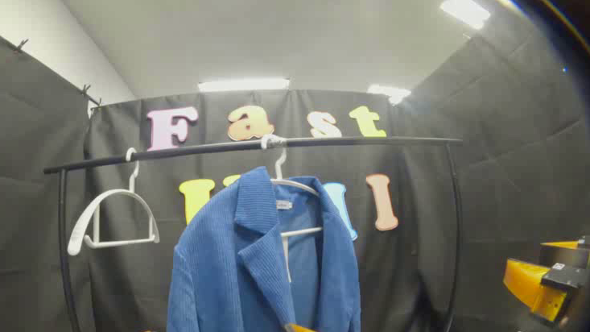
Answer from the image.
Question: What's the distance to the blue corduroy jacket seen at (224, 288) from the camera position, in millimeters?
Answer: Roughly 278 millimeters.

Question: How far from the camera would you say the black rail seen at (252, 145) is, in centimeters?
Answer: 46.9 centimeters or so.

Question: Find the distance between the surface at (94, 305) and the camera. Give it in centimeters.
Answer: Estimated at 68.2 centimeters.

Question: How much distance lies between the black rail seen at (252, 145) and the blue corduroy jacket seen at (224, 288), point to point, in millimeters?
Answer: They're about 288 millimeters apart.

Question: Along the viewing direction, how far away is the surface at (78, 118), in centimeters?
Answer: It's about 102.3 centimeters away.

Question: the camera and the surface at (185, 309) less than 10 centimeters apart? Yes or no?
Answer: no

